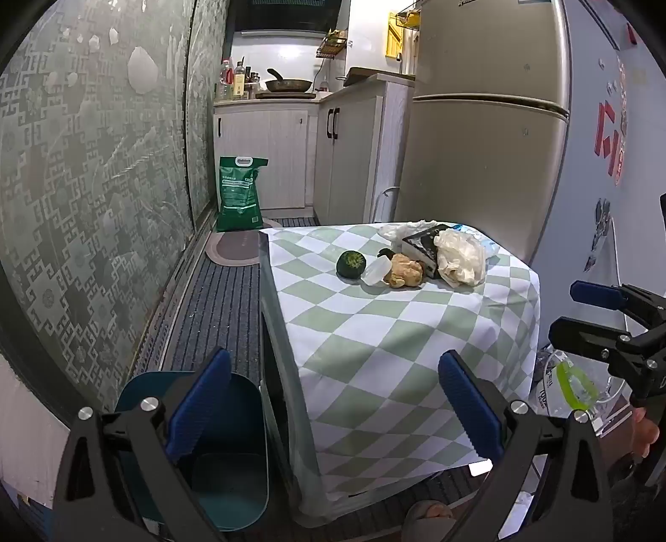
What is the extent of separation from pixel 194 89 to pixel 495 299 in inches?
54.06

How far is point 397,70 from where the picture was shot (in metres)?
1.163

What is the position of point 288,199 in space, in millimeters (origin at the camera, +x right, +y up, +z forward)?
(-263, 427, 1503)

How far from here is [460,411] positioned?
0.077 meters

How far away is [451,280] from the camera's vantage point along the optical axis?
0.228 m

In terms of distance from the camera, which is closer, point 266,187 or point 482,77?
point 482,77

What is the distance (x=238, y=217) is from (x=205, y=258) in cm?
33.4

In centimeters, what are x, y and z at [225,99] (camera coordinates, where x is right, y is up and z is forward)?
(-60.2, 96.9, 113.7)

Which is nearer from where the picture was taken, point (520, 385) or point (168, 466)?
point (168, 466)

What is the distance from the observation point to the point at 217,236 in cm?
126.3

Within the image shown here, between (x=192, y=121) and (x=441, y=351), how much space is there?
131.9 cm

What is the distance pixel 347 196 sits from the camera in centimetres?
85.9

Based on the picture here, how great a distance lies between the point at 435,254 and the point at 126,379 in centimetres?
62.0

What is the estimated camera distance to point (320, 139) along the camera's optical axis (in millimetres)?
1227

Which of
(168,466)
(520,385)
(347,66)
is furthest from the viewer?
(347,66)

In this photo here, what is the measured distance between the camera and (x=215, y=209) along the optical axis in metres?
1.398

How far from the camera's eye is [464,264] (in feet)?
0.768

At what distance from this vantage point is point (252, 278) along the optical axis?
998mm

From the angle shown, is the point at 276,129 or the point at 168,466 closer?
the point at 168,466

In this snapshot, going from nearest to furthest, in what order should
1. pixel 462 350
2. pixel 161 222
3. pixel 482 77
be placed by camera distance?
pixel 462 350 < pixel 482 77 < pixel 161 222

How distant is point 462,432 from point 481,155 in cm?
37.8

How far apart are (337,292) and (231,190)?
1.282 m

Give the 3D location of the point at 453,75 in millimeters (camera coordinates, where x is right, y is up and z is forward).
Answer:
(222, 362, 341)
